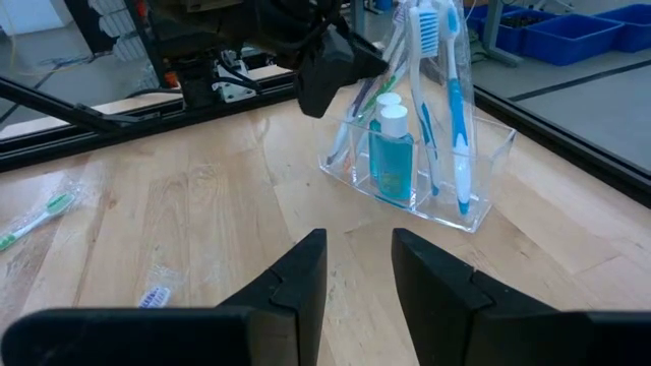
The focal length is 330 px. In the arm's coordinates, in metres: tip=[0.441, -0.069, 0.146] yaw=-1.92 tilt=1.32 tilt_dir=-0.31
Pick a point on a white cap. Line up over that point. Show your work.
White cap: pixel (392, 116)
Where the gripper would land: below the image
Offset right in the image ≈ 0.037 m
Offset up in the image ≈ 0.175 m
Image right, in the arm's axes = (cos(yaw), sin(yaw)) = (cos(-1.92), sin(-1.92)) = (-0.342, -0.940)
Image up, in the arm's axes = (-sin(yaw), cos(yaw)) = (0.940, -0.342)
Move = offset right × image right + offset up × image up = 0.037 × (-0.342, -0.940) + 0.175 × (0.940, -0.342) = (0.152, -0.095) m
Goal = tip + move = (0.441, -0.069) + (0.152, -0.095) = (0.593, -0.164) m
Length of the move = √(0.152² + (-0.095)²) = 0.179 m
Lined up before the move (within 0.02 m)? 0.179 ≥ 0.02, so no
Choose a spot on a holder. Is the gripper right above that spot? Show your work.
Holder: pixel (349, 167)
Where the gripper would land: below the image
Offset right in the image ≈ -0.004 m
Offset up in the image ≈ 0.225 m
Image right, in the arm's axes = (cos(yaw), sin(yaw)) = (cos(-1.92), sin(-1.92)) = (-0.342, -0.940)
Image up, in the arm's axes = (-sin(yaw), cos(yaw)) = (0.940, -0.342)
Move = offset right × image right + offset up × image up = -0.004 × (-0.342, -0.940) + 0.225 × (0.940, -0.342) = (0.213, -0.073) m
Goal = tip + move = (0.441, -0.069) + (0.213, -0.073) = (0.654, -0.142) m
Length of the move = √(0.213² + (-0.073)²) = 0.225 m
Lined up (within 0.02 m)? 0.225 ≥ 0.02, so no
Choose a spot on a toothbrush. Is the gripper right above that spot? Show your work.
Toothbrush: pixel (62, 201)
Where the gripper would land: below the image
Offset right in the image ≈ -0.345 m
Offset up in the image ≈ 0.221 m
Image right, in the arm's axes = (cos(yaw), sin(yaw)) = (cos(-1.92), sin(-1.92)) = (-0.342, -0.940)
Image up, in the arm's axes = (-sin(yaw), cos(yaw)) = (0.940, -0.342)
Move = offset right × image right + offset up × image up = -0.345 × (-0.342, -0.940) + 0.221 × (0.940, -0.342) = (0.326, 0.249) m
Goal = tip + move = (0.441, -0.069) + (0.326, 0.249) = (0.767, 0.180) m
Length of the move = √(0.326² + 0.249²) = 0.410 m
Lined up (within 0.02 m)? 0.410 ≥ 0.02, so no
